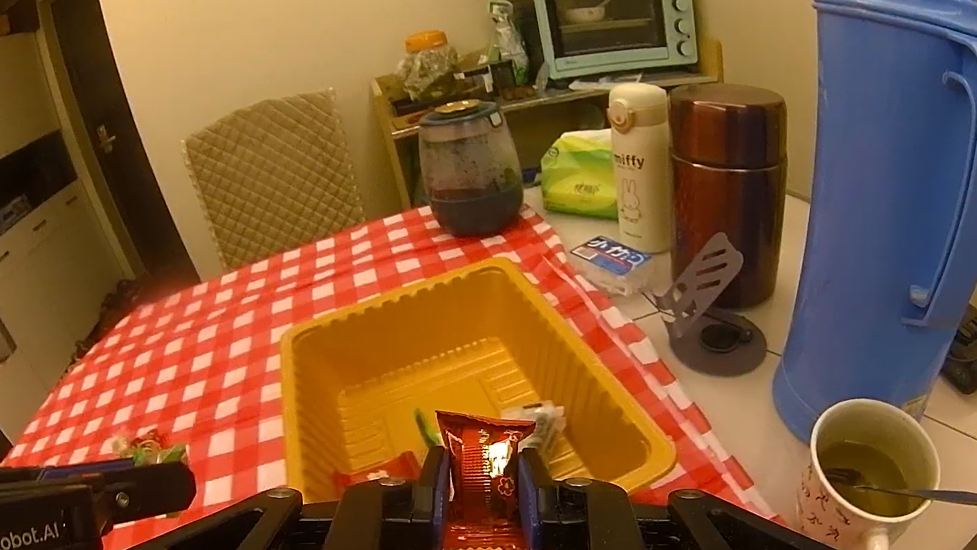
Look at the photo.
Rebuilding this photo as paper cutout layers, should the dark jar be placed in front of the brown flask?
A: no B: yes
A
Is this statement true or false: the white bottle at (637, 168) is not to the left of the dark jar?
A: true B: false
A
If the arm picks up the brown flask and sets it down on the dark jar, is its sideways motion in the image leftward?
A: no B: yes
B
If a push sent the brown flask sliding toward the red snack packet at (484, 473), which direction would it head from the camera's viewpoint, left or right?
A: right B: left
B
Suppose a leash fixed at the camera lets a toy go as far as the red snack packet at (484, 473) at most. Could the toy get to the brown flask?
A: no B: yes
A
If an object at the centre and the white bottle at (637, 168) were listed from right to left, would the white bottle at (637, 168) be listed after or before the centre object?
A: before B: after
A
